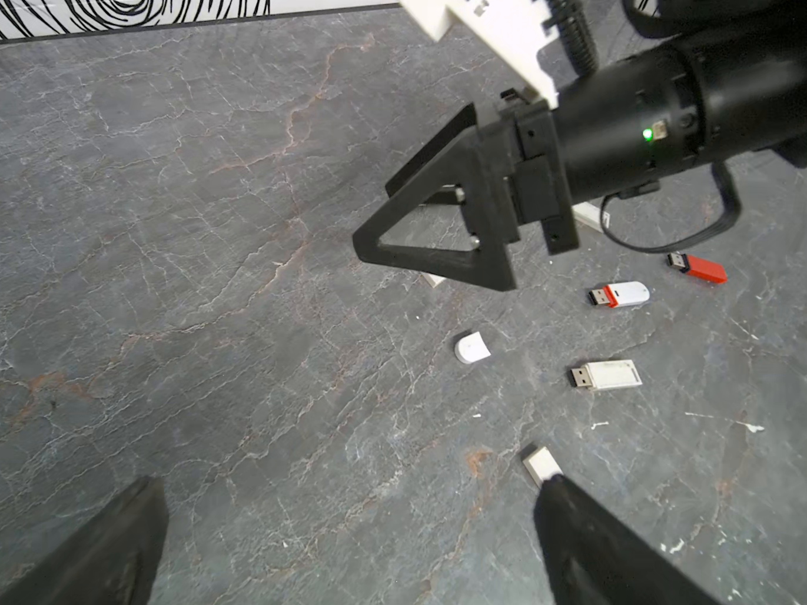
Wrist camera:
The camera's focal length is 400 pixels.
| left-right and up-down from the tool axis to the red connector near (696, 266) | 316 mm to the right and 72 mm down |
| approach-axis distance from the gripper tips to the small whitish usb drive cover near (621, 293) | 220 mm |
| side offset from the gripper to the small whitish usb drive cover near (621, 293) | 225 mm to the right |
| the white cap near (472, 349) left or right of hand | right |
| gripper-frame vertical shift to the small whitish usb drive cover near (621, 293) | 76 mm down |
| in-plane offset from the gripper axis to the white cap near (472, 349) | 86 mm to the right and 84 mm down |
